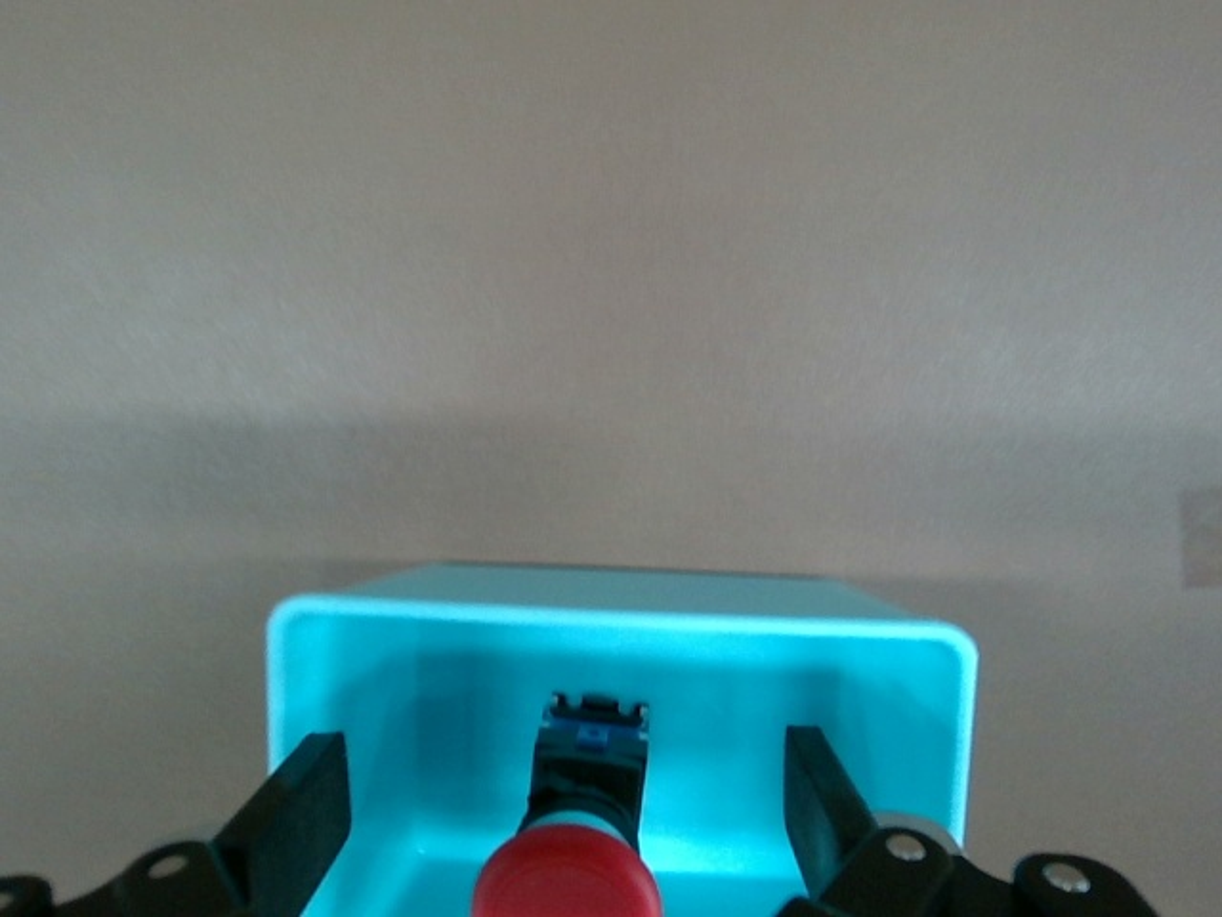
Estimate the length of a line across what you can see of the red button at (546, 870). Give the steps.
True span ≈ 3.3 cm
Opposite edges: (482, 870), (648, 870)
Apparent span = 648 - 482 = 166 px
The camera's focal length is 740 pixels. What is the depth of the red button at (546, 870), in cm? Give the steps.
Distance = focal length · true span / apparent span = 740 · 3.3 / 166 = 14.7 cm
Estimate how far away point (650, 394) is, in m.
0.21
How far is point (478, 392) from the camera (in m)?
0.21
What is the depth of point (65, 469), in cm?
22.2
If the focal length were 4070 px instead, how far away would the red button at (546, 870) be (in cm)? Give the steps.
Distance = focal length · true span / apparent span = 4070 · 3.3 / 166 = 80.9 cm
